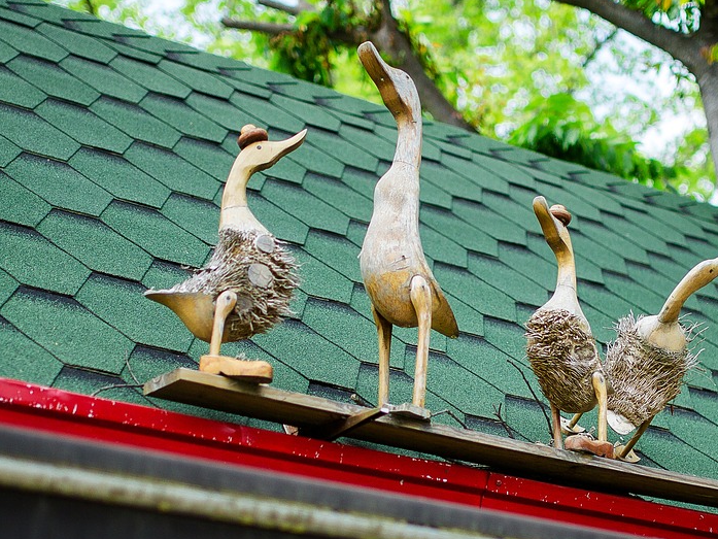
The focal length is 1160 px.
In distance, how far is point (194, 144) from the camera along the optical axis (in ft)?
13.0

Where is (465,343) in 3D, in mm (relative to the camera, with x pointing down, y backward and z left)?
(221, -3461, -317)

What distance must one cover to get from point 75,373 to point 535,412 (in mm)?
1342

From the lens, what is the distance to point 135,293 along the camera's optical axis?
2929 millimetres

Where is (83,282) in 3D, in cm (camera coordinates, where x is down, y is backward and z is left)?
(3, -286, 66)

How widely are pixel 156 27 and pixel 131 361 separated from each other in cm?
1492

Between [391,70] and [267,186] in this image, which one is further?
[267,186]

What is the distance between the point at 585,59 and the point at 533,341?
51.3 ft

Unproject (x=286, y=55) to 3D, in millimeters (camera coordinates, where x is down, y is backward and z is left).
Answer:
(-1742, -9464, 582)

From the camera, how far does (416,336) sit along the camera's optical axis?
135 inches

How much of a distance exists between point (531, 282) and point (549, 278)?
5.1 inches

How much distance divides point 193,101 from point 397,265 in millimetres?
1957

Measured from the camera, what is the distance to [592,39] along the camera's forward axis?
1785 centimetres

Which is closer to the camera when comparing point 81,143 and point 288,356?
point 288,356

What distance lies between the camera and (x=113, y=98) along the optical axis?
4023 millimetres

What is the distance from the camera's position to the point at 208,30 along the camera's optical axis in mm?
16912

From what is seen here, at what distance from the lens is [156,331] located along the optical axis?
2812 mm

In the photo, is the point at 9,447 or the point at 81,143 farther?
the point at 81,143

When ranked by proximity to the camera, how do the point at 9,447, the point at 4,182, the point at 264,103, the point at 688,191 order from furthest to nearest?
the point at 688,191
the point at 264,103
the point at 4,182
the point at 9,447

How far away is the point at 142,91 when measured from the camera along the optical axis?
4196 mm

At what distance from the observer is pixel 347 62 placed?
15.5 metres

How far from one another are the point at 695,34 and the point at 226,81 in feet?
15.9

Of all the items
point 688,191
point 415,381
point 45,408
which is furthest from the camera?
point 688,191
